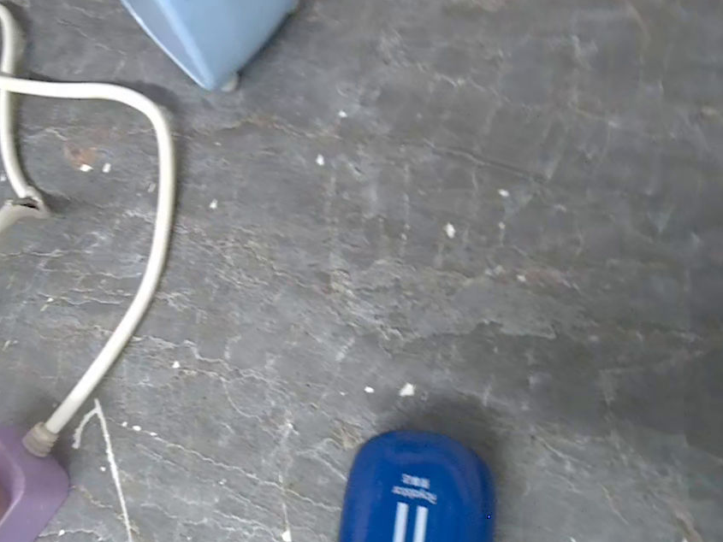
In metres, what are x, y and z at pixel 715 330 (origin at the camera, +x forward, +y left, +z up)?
(0.235, -0.133, -0.023)

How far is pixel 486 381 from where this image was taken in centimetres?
24.2

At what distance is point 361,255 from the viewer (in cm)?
27.1

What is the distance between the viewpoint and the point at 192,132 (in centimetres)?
31.0

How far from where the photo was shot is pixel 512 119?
0.28m

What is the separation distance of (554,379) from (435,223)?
0.268 ft

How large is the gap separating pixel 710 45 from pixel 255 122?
0.669 feet

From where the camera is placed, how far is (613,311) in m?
0.24

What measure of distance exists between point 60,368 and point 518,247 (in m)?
0.23

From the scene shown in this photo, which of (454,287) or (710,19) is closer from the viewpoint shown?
(454,287)

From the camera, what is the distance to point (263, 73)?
0.31 metres

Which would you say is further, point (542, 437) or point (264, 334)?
point (264, 334)

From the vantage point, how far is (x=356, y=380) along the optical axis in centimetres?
25.2

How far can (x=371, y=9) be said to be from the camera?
1.026 feet

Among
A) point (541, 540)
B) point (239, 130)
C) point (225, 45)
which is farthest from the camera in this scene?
point (239, 130)

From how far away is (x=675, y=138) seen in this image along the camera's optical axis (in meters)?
0.26

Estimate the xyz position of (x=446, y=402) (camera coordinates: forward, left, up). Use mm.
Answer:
(242, -34, -52)

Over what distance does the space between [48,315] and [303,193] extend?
5.90 inches

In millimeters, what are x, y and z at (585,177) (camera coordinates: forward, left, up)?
(265, -93, 35)

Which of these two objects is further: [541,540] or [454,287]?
[454,287]

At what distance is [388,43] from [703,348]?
19.1cm

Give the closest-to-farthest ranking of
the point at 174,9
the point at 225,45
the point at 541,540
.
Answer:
the point at 541,540 < the point at 174,9 < the point at 225,45

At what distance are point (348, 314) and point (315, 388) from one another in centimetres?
3.5
